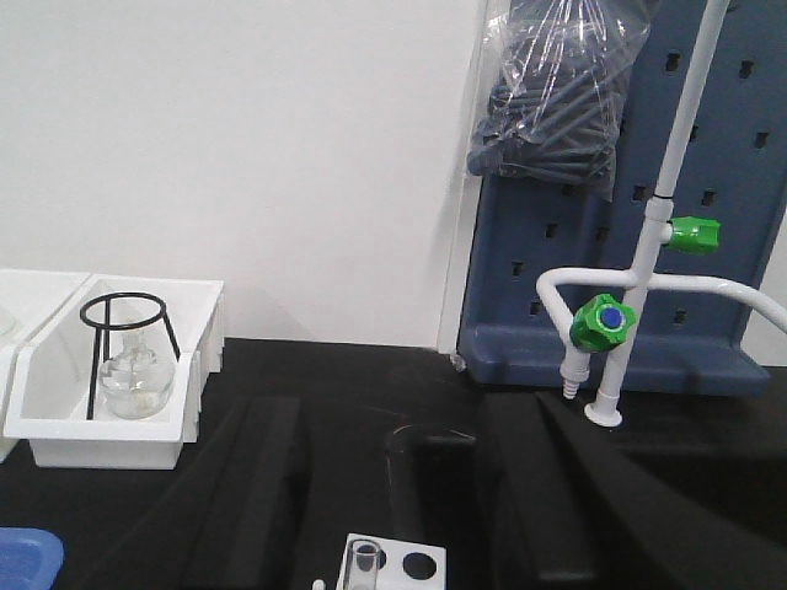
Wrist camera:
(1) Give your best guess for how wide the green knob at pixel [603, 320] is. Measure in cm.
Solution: 4.2
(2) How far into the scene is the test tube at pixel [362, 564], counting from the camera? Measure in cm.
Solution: 40.8
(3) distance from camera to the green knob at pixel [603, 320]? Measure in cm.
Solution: 47.9
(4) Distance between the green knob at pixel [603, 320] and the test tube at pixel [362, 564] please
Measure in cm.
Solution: 25.3
